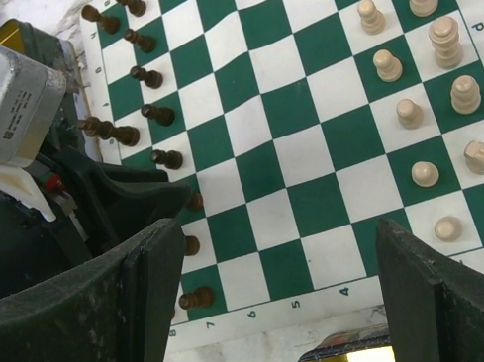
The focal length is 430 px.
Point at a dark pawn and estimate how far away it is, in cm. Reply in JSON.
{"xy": [159, 114], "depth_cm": 34.9}
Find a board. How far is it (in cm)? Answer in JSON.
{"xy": [291, 140], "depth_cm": 31.4}
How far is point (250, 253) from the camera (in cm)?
31.9
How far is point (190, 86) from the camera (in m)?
0.357
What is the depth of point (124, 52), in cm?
39.2
